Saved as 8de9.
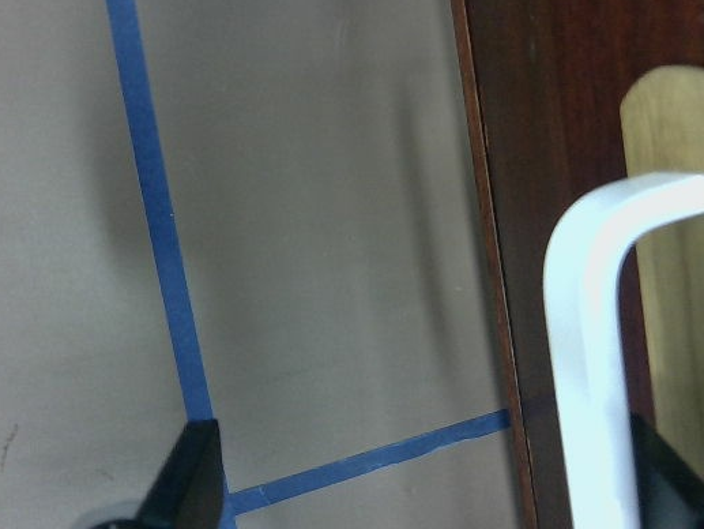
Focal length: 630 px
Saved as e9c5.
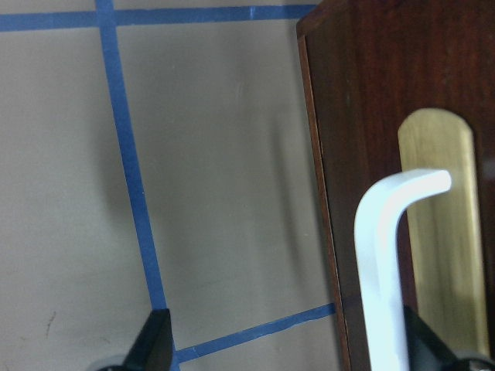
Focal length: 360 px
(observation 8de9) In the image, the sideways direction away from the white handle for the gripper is left.
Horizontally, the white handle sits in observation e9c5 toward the right.
